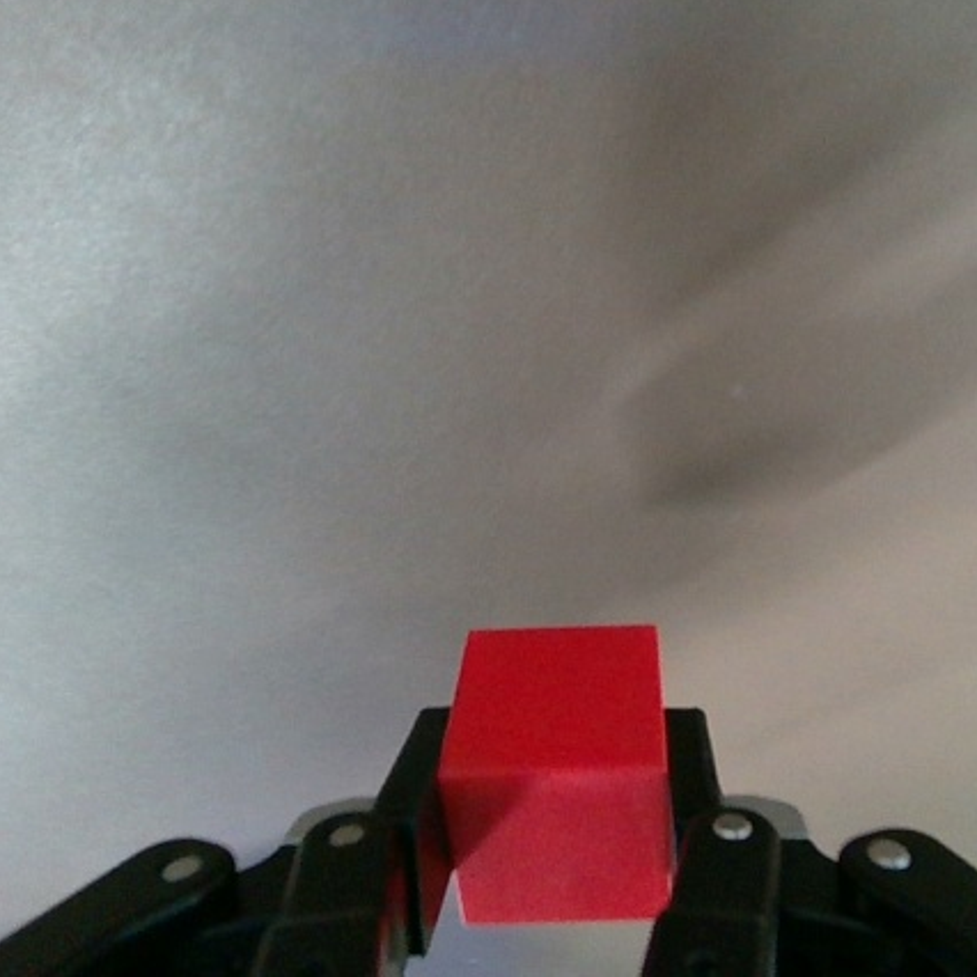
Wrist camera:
Prompt: Find the true width of the red cube at pixel [556, 783].
A: 2.2 centimeters
B: 3.3 centimeters
C: 4.9 centimeters
Response: B: 3.3 centimeters

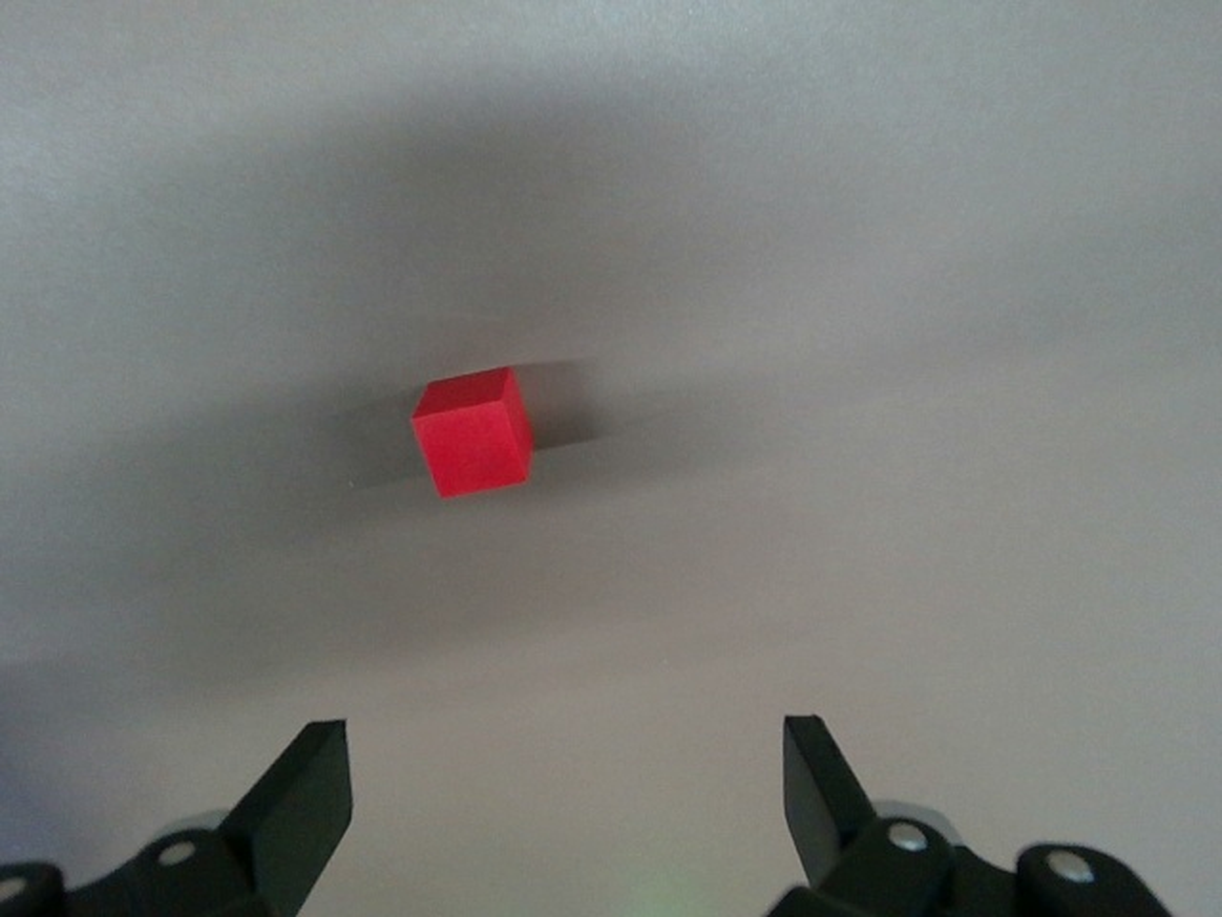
Prompt: Find the true width of the small red cube at pixel [468, 419].
A: 2.7 centimeters
B: 4.1 centimeters
Response: B: 4.1 centimeters

